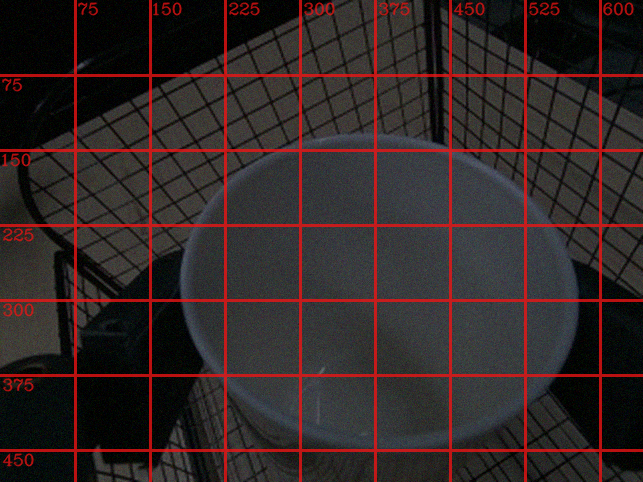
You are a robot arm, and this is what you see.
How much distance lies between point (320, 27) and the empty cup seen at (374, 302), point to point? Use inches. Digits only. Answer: 16.0
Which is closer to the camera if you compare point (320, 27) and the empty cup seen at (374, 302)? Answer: empty cup seen at (374, 302)
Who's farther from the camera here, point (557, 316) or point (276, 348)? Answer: point (276, 348)
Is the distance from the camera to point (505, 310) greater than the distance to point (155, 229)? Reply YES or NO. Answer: NO
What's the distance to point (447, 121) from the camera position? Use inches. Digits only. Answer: 13.0
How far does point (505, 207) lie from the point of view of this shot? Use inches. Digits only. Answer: 3.4
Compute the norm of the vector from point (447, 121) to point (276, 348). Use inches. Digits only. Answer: 10.4
